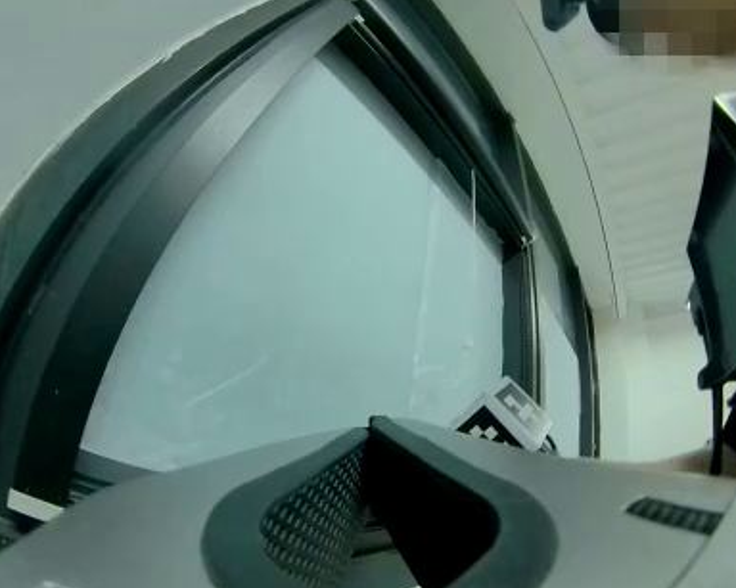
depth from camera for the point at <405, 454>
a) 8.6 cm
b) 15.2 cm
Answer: a
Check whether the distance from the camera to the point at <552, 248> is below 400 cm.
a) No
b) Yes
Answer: b
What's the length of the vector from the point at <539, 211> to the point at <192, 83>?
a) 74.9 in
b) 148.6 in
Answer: a
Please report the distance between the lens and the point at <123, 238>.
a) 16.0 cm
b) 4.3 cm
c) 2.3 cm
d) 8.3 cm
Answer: a
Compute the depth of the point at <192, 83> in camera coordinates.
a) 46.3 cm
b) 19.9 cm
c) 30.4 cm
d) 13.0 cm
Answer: b
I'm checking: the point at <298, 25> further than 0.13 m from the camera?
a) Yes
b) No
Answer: a
